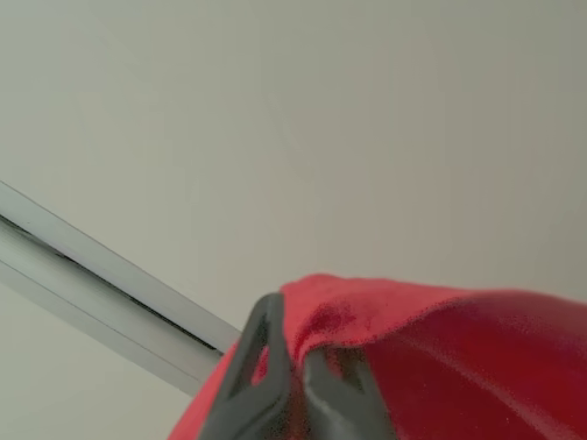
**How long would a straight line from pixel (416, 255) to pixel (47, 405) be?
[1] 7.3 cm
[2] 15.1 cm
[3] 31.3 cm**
3

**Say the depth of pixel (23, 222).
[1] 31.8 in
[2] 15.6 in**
2

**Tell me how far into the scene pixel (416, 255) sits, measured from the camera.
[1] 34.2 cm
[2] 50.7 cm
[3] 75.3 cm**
1

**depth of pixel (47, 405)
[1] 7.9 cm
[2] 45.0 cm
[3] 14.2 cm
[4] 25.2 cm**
2

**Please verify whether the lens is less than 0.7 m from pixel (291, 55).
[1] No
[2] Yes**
2

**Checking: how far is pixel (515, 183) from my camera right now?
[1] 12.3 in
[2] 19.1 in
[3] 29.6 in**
1

